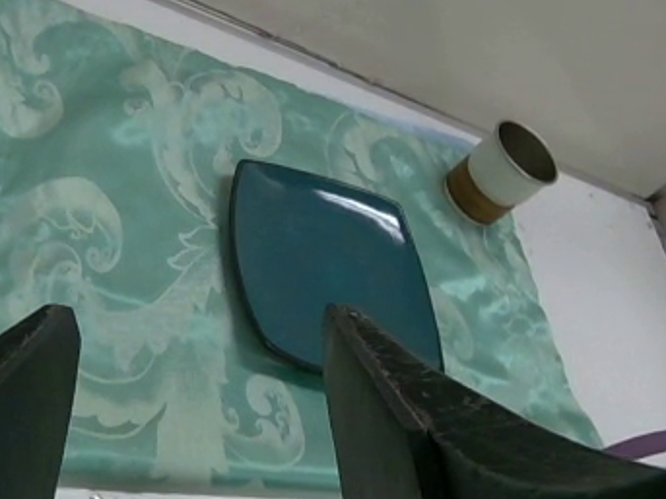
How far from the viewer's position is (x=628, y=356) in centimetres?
81.7

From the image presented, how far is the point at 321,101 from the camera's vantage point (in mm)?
722

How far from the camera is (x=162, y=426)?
0.451 m

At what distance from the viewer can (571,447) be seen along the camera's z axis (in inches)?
3.22

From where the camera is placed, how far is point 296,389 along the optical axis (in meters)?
0.534

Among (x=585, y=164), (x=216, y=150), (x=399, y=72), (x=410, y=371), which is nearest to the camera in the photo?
(x=410, y=371)

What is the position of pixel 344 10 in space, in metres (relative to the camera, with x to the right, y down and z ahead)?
(0.010, -0.241, 0.771)

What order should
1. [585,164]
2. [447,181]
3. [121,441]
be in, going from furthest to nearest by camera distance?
[585,164] → [447,181] → [121,441]

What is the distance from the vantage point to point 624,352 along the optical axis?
816mm

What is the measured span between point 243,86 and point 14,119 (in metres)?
0.216

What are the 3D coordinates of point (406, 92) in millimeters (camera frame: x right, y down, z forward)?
(81, -177, 873)

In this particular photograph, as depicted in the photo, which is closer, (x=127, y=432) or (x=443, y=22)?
(x=127, y=432)

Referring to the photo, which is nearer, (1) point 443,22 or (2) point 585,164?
(1) point 443,22

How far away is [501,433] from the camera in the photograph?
86 millimetres

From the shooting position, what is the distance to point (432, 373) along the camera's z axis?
0.108m

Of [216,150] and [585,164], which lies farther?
[585,164]

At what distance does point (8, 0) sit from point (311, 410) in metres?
0.384

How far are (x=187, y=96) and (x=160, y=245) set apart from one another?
14.9cm

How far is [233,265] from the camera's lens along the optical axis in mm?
554

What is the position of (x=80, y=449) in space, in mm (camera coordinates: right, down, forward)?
(-140, 111, 409)

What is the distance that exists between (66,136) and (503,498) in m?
0.516

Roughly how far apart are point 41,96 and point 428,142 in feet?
1.324

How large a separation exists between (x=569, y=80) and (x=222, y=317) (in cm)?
55.1
